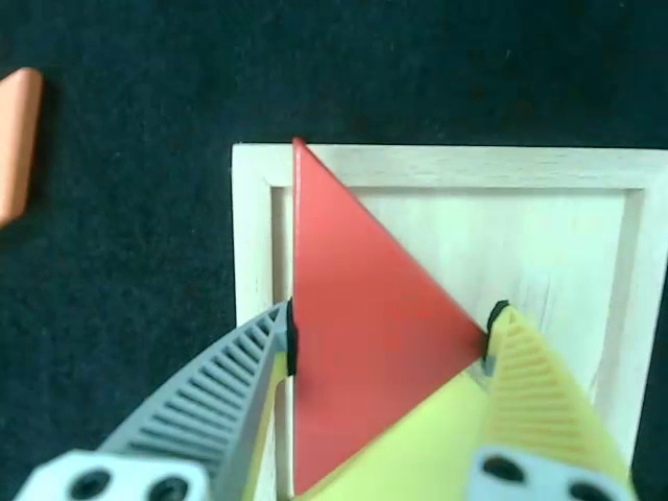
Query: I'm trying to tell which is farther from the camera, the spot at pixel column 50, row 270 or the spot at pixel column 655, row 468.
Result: The spot at pixel column 655, row 468.
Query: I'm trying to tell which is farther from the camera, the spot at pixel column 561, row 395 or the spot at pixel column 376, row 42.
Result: The spot at pixel column 376, row 42.
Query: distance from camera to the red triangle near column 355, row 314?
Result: 11.5 cm.
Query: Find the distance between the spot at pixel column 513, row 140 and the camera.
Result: 13.2 cm.
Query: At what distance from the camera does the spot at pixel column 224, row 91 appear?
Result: 12.4 cm.
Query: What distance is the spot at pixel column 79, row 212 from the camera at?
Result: 12.7 cm.
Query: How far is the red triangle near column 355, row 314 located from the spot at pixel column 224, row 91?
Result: 6.7 cm.
